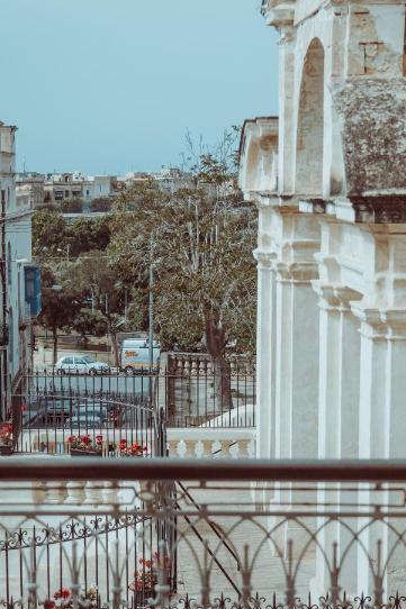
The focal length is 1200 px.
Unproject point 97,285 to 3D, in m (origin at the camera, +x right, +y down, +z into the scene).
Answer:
(-4.62, -0.81, 52.34)

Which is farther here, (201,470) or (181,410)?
(181,410)

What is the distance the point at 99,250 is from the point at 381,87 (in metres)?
48.9

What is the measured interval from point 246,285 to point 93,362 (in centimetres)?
1752

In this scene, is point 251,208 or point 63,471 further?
point 251,208

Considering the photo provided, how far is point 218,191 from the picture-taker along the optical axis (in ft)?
98.9

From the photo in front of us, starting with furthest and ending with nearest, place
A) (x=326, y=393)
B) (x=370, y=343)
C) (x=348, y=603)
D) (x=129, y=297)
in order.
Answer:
(x=129, y=297)
(x=326, y=393)
(x=370, y=343)
(x=348, y=603)

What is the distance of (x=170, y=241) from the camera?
1201 inches

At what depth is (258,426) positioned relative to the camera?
15.9 m

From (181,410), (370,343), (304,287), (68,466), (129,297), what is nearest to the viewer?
(68,466)

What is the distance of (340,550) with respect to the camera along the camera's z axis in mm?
10445

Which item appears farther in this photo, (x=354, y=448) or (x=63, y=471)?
(x=354, y=448)

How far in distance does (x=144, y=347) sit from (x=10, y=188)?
7773 millimetres

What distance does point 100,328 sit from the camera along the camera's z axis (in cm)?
5341

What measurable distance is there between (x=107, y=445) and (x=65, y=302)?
35036 millimetres

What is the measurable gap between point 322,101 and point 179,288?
17.6 metres

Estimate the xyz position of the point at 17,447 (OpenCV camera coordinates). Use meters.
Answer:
(-3.07, 2.37, 19.65)

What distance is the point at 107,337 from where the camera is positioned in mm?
54397

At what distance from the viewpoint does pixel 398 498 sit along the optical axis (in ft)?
29.5

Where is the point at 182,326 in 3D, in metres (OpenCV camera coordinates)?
(-0.51, 0.55, 30.11)

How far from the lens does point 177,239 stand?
30.4 m

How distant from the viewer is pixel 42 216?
61994mm

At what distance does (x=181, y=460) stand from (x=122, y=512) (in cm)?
32
